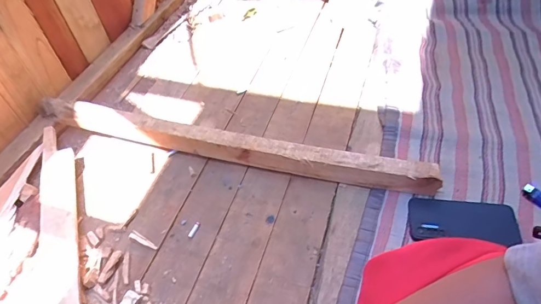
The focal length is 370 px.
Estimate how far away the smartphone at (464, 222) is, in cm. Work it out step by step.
Edges: (407, 219), (518, 226)
Real size across the line of sight ≈ 17.7 cm
Size in pixels = √((518 − 407)² + (226 − 219)²) = 111 px
Distance from the camera = focal length × real size ÷ size in pixels = 370 × 17.7 ÷ 111 = 59.0 cm
